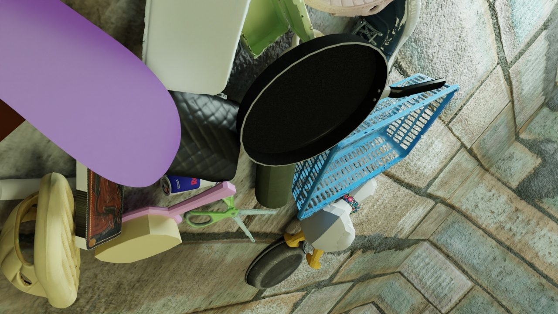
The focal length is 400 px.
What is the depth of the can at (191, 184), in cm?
63.4
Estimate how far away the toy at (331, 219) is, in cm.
96.8
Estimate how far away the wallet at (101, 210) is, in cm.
50.0
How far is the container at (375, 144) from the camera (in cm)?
83.8
